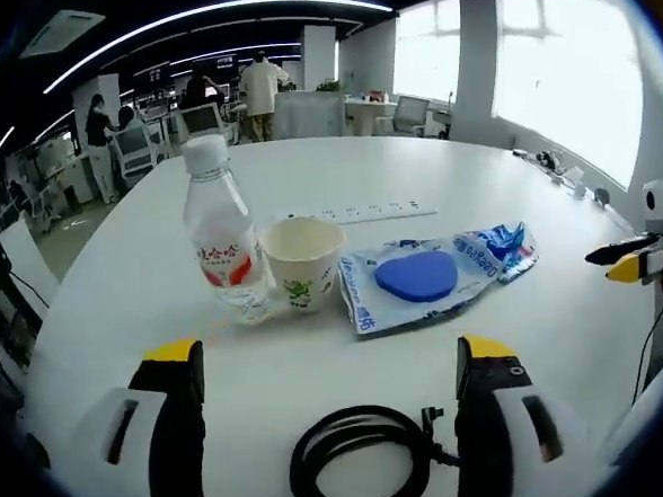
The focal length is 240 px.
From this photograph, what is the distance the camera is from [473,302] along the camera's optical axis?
0.25 metres

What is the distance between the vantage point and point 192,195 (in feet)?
0.46

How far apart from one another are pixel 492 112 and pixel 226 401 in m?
3.01

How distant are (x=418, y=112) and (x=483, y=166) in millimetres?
2261

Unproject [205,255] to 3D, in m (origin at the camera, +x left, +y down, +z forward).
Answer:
(0.093, 0.006, 0.159)

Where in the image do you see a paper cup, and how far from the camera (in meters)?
[303, 262], 0.186 meters

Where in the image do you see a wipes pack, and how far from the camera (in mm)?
(416, 281), 259 mm

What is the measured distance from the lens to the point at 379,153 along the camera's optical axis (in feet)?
2.25

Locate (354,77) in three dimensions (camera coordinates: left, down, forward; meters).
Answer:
(-0.593, -4.303, 4.850)

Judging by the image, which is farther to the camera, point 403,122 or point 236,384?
point 403,122

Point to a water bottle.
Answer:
(219,246)

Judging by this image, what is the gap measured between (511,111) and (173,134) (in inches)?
235.30

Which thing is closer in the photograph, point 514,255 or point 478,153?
point 514,255

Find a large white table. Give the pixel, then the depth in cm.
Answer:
(334, 161), 60.9 cm

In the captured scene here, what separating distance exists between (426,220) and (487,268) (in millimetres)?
152

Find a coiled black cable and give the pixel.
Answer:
(360,458)

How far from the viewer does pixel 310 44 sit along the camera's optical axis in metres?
3.94

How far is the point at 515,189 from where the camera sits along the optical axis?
55.3 cm

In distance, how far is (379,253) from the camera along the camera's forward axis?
0.30 m

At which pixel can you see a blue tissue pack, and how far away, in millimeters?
[503, 242], 294 millimeters

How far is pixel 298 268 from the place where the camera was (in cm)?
19.0

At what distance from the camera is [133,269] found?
270mm

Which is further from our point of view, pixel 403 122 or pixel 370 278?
pixel 403 122
